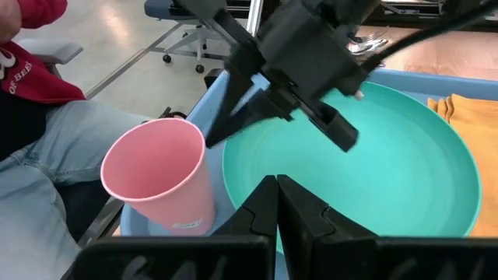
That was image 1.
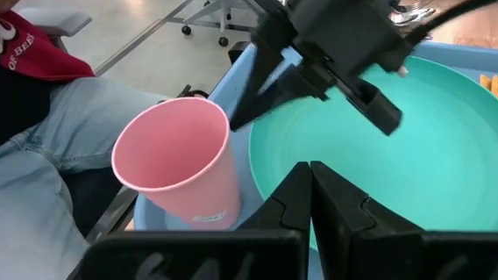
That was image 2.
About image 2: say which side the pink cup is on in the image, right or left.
left

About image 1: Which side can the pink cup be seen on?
left

